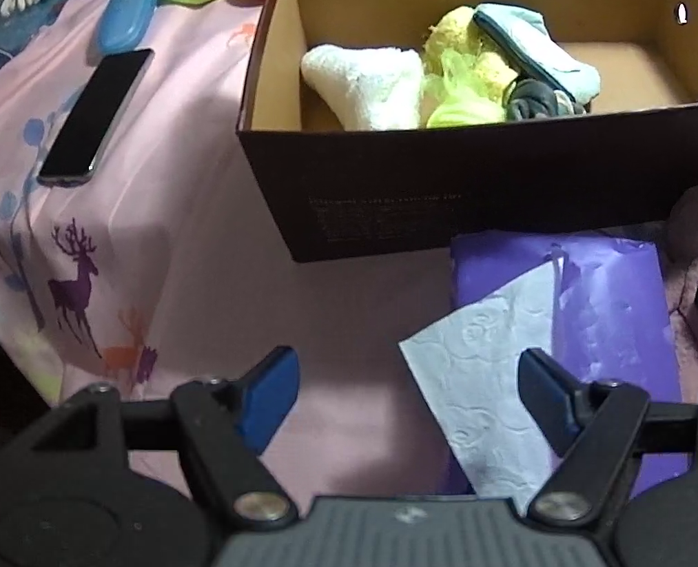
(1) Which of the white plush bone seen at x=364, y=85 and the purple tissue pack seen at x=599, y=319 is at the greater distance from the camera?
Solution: The white plush bone.
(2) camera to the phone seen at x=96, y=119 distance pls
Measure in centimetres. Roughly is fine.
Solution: About 44 cm.
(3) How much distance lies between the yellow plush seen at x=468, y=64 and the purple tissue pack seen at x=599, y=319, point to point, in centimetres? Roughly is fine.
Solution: About 22 cm.
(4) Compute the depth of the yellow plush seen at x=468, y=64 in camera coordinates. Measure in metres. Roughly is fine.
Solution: About 0.33 m.
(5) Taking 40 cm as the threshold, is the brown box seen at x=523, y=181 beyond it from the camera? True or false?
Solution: False.
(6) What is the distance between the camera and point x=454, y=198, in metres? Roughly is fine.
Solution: About 0.25 m.
